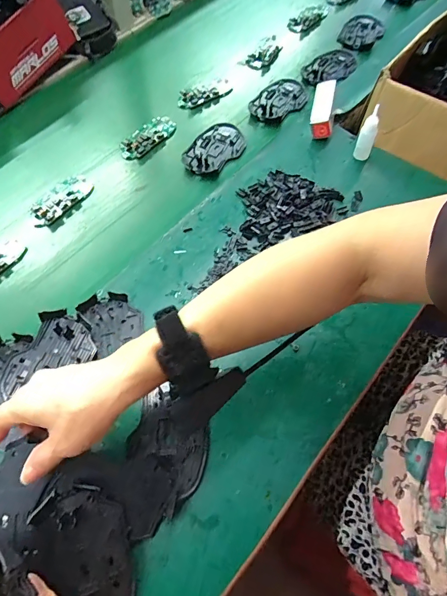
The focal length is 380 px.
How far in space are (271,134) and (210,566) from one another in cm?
55.5

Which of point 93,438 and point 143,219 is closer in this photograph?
point 93,438

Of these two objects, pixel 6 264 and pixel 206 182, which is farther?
pixel 206 182

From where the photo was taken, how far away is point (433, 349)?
533 millimetres

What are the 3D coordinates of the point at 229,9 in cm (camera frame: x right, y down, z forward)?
(1.3, -64.3, 84.6)

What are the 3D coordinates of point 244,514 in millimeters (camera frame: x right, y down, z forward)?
(19, 191, 335)

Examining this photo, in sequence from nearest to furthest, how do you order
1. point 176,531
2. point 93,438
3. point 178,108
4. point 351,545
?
1. point 93,438
2. point 176,531
3. point 351,545
4. point 178,108

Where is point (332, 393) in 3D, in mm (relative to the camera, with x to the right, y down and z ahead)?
(112, 98, 388)

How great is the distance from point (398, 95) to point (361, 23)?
15.79 inches

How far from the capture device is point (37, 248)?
1.607ft

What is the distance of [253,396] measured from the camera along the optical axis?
0.379m

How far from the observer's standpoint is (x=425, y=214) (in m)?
0.277

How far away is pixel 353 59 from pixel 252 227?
1.497ft

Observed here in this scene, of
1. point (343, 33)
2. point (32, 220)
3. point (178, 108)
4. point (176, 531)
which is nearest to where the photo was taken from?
point (176, 531)

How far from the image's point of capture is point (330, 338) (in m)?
0.410

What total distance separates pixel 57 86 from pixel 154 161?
11.00 inches

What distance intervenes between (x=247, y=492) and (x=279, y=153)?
444 mm

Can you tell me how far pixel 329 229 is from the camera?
31.2 cm

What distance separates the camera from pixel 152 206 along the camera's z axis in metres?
0.523

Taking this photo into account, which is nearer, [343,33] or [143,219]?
[143,219]

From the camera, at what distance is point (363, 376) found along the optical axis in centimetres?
39.8

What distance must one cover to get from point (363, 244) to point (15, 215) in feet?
1.481

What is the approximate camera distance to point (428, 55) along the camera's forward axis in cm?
61.8
